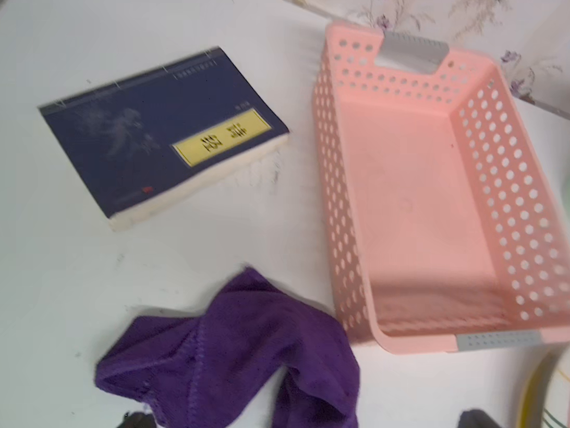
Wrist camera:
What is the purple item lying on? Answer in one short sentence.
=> The purple item is lying on a white table.
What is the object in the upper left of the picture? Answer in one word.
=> Book
Are the gripper and the cloth at 250,370 aligned to within 5.1 centimeters? Answer yes or no.
=> no
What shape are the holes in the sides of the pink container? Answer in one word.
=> Round
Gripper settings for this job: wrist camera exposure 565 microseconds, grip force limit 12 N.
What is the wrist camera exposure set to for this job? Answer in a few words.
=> 565 microseconds
